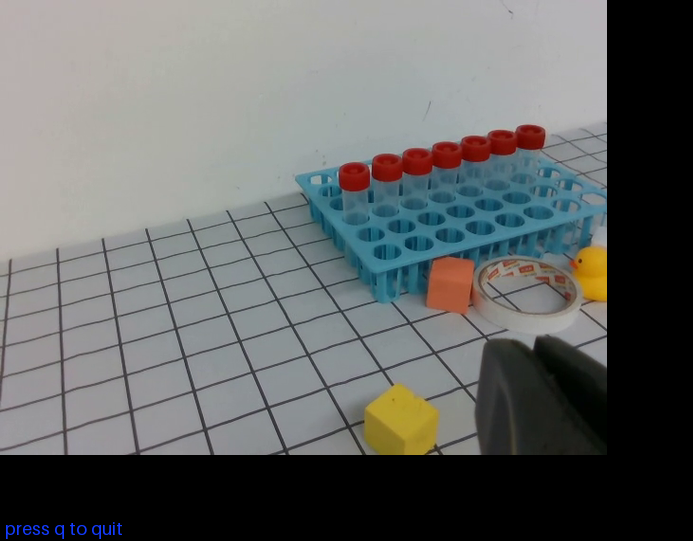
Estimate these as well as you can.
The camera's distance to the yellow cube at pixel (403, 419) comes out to 36.3 centimetres.
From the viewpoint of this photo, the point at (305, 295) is 52.3 centimetres away.
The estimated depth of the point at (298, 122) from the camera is 65.4 centimetres.
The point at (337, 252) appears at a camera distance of 58.2 centimetres.
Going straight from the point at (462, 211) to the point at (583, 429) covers 49.4 centimetres.
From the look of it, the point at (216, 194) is 65.4 centimetres from the camera.
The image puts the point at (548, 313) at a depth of 48.4 centimetres.
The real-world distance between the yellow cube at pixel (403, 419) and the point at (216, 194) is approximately 36.9 centimetres.
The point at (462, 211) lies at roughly 55.7 centimetres from the camera.
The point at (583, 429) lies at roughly 7.9 centimetres from the camera.
